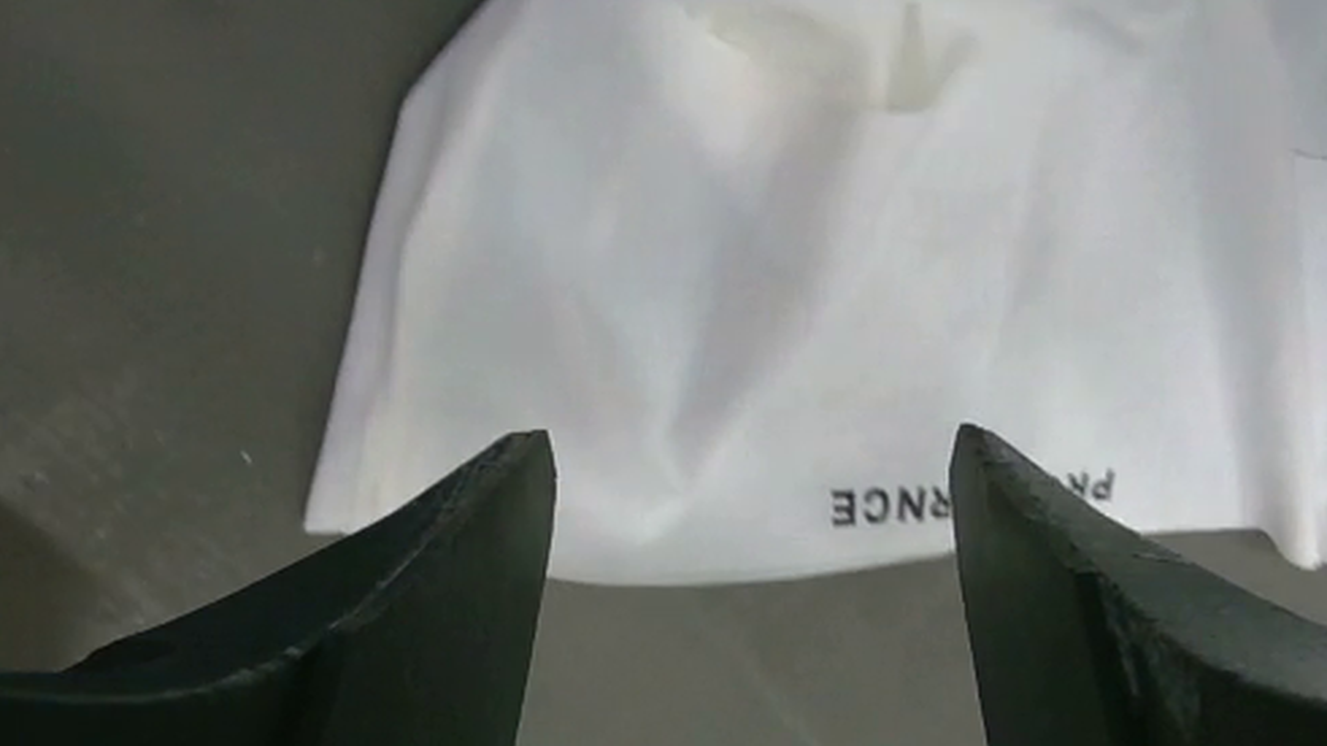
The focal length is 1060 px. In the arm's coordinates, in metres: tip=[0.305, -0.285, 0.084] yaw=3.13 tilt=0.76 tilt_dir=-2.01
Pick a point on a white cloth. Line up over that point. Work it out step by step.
White cloth: at (1041, 120)
Where the gripper would land: (627, 361)
Error right in the image: about 0.094 m
Error up in the image: about 0.047 m
Image right, in the arm's axes = (cos(yaw), sin(yaw)) = (cos(3.13), sin(3.13)) = (-1.000, 0.012)
Image up, in the arm's axes = (-sin(yaw), cos(yaw)) = (-0.012, -1.000)
Move = error right * image right + error up * image up = 0.094 * (-1.000, 0.012) + 0.047 * (-0.012, -1.000) = (-0.095, -0.046) m
New position = tip + move = (0.305, -0.285) + (-0.095, -0.046) = (0.210, -0.331) m
Distance to move = sqrt((-0.095)^2 + (-0.046)^2) = 0.106 m
Lined up before the move (within 0.02 m)? 0.106 >= 0.02, so no
